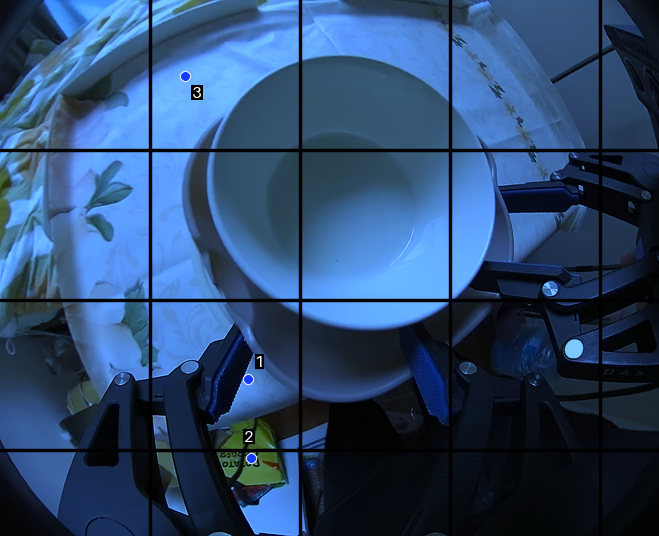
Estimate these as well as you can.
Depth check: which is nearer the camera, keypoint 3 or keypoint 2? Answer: Looks like keypoint 3.
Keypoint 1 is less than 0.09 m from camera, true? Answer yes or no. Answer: no
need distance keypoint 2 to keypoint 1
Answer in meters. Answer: Around 0.811 m, point to point.
